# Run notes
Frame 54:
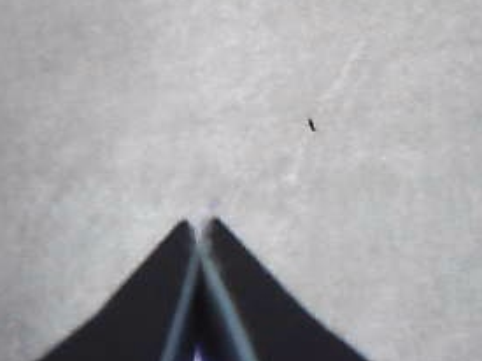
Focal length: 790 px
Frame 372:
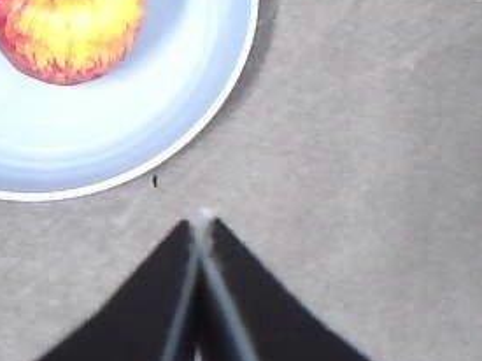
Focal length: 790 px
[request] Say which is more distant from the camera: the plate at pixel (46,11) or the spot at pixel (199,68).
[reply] the spot at pixel (199,68)
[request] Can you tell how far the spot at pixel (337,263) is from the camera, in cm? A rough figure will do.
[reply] 36 centimetres
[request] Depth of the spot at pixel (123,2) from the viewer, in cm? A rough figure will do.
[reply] 32 centimetres
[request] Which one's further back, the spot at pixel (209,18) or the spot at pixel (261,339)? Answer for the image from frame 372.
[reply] the spot at pixel (209,18)
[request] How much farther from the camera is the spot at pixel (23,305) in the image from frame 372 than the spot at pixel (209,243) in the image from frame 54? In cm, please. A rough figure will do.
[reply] 23 centimetres
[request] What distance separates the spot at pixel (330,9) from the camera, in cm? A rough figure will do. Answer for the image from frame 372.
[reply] 39 centimetres
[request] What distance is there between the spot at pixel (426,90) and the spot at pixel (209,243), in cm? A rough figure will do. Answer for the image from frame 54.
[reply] 22 centimetres
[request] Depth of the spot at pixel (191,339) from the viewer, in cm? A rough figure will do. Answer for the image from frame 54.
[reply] 11 centimetres
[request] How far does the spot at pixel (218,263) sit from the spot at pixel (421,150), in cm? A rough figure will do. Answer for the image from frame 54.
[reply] 22 centimetres
